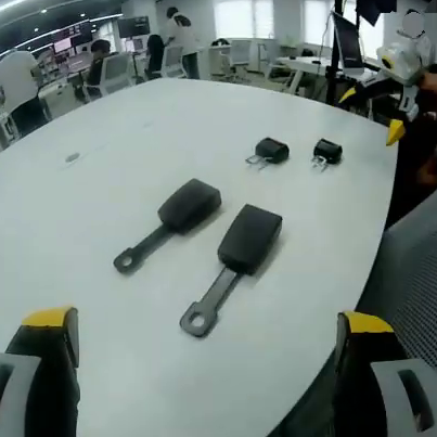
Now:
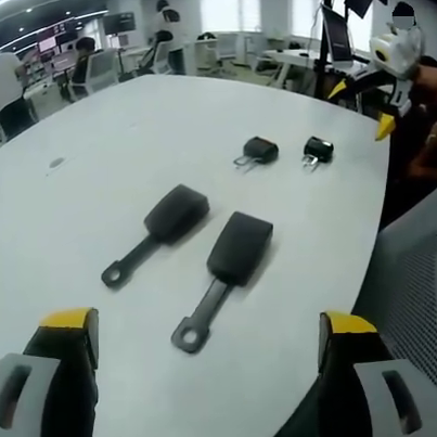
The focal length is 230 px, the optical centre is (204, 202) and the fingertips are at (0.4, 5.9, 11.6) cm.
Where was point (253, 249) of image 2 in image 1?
[262, 240]
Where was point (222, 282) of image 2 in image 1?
[232, 270]
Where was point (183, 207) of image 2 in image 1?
[196, 200]
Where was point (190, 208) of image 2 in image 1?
[203, 201]
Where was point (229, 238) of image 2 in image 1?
[239, 229]
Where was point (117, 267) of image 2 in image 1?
[129, 254]
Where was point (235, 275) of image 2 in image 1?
[245, 264]
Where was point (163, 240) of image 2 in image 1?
[175, 229]
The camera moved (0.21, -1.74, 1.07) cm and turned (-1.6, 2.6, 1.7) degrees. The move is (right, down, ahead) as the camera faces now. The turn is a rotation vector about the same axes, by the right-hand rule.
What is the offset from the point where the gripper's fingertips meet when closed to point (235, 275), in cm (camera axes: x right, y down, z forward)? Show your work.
Match in image 1: (245, 264)
Lens distortion: too large to triangulate
Depth by eye ~ 21.0 cm
Right of the camera ~ 2.9 cm
Down from the camera ~ 7.0 cm
Offset = (right, down, depth) - fingertips = (2.9, 7.0, 21.0) - (0.4, 5.9, 11.6) = (2.5, 1.1, 9.4) cm
Between the fingers? no
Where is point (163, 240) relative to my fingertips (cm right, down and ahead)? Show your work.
Match in image 1: (175, 229)
Lens distortion: small
Corrected for the turn = (175, 229) rotated by (1.6, -2.6, -1.7) degrees = (165, 224)
Disparity in y = 224 - 240 = -16 px
Pixels from centre = 224 - 202 = 22 px
Depth = (focal length * move down - pixels from centre * move ahead) / disparity = (230 * (-1.74) - 22 * 1.07) / (-16) = (-400.2 - 23.54) / (-16) = -423.74 / (-16) = 26.5 cm
Right of the camera ~ -4.9 cm
Down from the camera ~ 4.4 cm
Offset = (right, down, depth) - fingertips = (-4.9, 4.4, 26.5) - (0.4, 5.9, 11.6) = (-5.3, -1.5, 14.9) cm
Between the fingers? no
